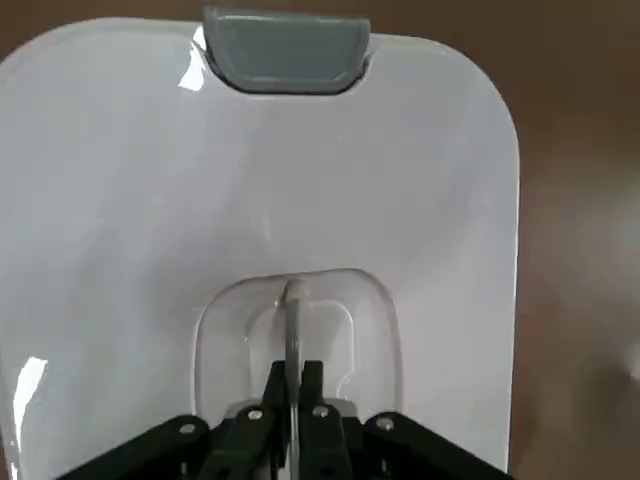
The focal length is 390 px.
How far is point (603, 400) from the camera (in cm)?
46.2
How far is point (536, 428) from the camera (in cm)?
43.4
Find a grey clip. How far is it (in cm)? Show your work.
Location: (287, 51)
Opposite edges: (206, 48), (365, 60)
Apparent size = √((365 - 206)² + (60 - 48)²) = 159 px
Real size ≈ 6.4 cm
Distance = focal length · real size / apparent size = 390 · 6.4 / 159 = 15.7 cm
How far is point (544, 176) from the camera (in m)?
0.385
